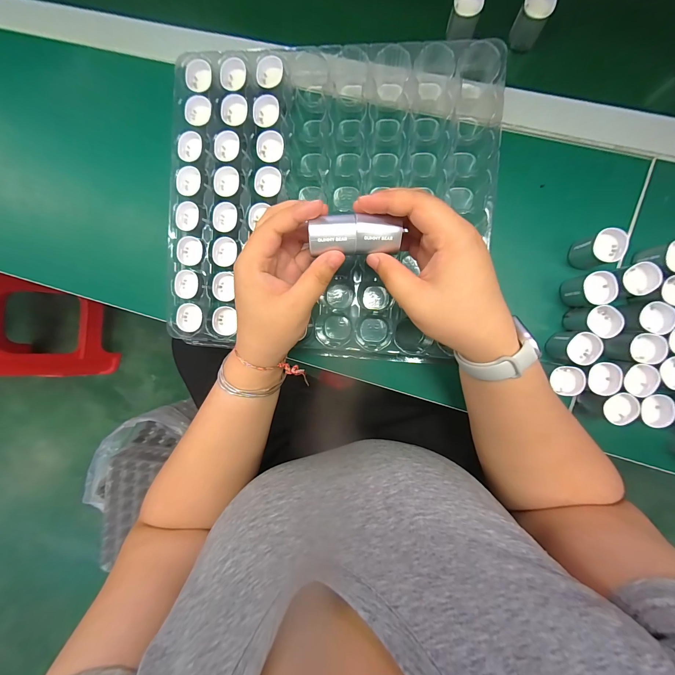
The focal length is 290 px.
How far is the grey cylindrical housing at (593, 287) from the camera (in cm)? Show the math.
Edge pixels: (559, 294), (619, 285)
True span ≈ 5.9 cm
Span in the image = √((619 - 559)² + (294 - 285)²) = 61 px
Depth = focal length · true span / span in the image = 290 · 5.9 / 61 = 28.0 cm
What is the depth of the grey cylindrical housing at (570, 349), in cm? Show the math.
Edge pixels: (544, 349), (603, 349)
True span ≈ 5.9 cm
Span in the image = 603 - 544 = 59 px
Depth = focal length · true span / span in the image = 290 · 5.9 / 59 = 29.0 cm
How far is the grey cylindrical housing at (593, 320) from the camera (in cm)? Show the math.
Edge pixels: (564, 314), (624, 328)
True span ≈ 5.9 cm
Span in the image = √((624 - 564)² + (328 - 314)²) = 62 px
Depth = focal length · true span / span in the image = 290 · 5.9 / 62 = 27.6 cm
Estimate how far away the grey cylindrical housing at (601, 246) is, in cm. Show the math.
Edge pixels: (567, 255), (628, 242)
True span ≈ 6.0 cm
Span in the image = √((628 - 567)² + (255 - 242)²) = 62 px
Depth = focal length · true span / span in the image = 290 · 6.0 / 62 = 28.1 cm
